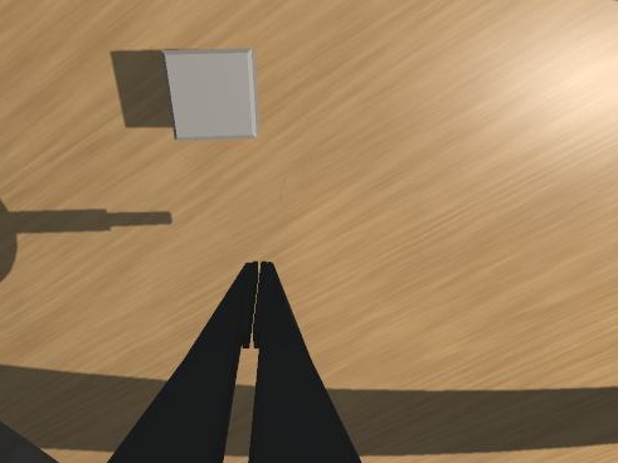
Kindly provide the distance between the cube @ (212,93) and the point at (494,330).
Around 19 centimeters, point to point.

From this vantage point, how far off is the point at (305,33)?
Roughly 13 centimeters from the viewpoint.

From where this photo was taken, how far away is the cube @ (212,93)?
About 11 centimeters.

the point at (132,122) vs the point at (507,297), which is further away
The point at (507,297).

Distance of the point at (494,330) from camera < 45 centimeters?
yes

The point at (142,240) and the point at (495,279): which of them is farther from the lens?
My answer is the point at (495,279).

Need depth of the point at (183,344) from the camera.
Approximately 19 centimeters.

